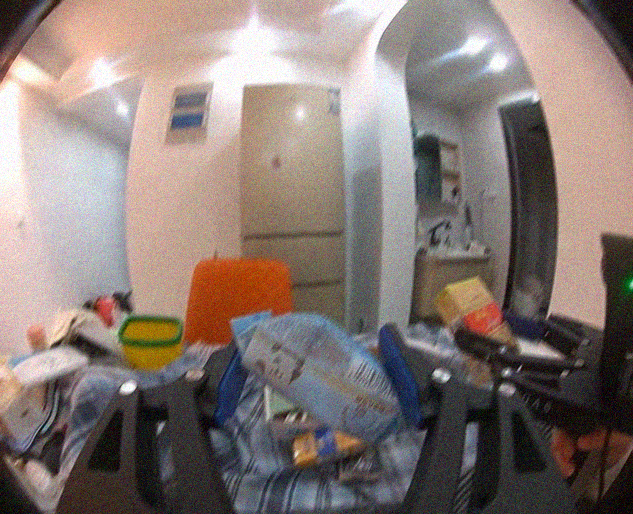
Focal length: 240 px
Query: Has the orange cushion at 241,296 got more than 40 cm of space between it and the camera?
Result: yep
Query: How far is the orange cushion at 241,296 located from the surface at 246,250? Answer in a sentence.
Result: The actual distance between the orange cushion at 241,296 and the surface at 246,250 is close to 43.3 cm.
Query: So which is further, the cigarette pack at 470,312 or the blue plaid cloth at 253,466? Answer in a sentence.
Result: In terms of distance to the camera, between the cigarette pack at 470,312 and the blue plaid cloth at 253,466 the larger belongs to the blue plaid cloth.
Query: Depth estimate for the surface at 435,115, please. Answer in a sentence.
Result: The surface at 435,115 appears at a camera distance of 181.2 cm.
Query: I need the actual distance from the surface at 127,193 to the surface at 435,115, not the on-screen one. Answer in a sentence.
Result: The estimated distance from the surface at 435,115 to the surface at 127,193 is 274.2 cm.
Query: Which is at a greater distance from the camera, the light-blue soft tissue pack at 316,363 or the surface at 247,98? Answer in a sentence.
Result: Checking the light-blue soft tissue pack at 316,363 against the surface at 247,98, the farther from the camera turns out to be the surface at 247,98.
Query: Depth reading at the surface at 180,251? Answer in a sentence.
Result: The surface at 180,251 lies at roughly 151.2 cm from the camera.
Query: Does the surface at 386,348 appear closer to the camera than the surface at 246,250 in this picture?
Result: yep
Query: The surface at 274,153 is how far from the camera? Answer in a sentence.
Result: The estimated depth of the surface at 274,153 from the camera is 108.0 cm.
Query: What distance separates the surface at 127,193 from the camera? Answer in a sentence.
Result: Measured from the camera, the surface at 127,193 is 133.3 cm away.
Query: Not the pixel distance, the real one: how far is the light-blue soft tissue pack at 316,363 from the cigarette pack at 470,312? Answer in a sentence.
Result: A string stretched from the light-blue soft tissue pack at 316,363 to the cigarette pack at 470,312 would measure 14.6 cm.
